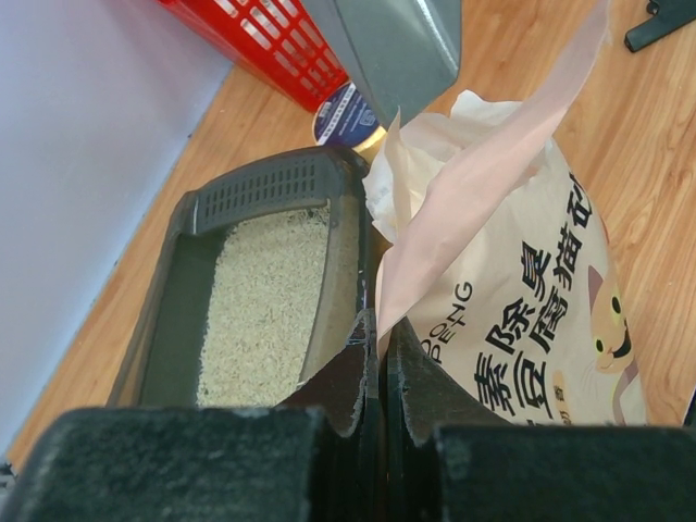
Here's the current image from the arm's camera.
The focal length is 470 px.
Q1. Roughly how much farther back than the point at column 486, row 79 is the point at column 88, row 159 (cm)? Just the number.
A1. 18.6

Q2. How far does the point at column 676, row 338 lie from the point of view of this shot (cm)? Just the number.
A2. 32.2

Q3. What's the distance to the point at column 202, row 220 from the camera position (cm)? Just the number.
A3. 53.5

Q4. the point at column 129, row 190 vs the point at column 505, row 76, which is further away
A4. point at column 129, row 190

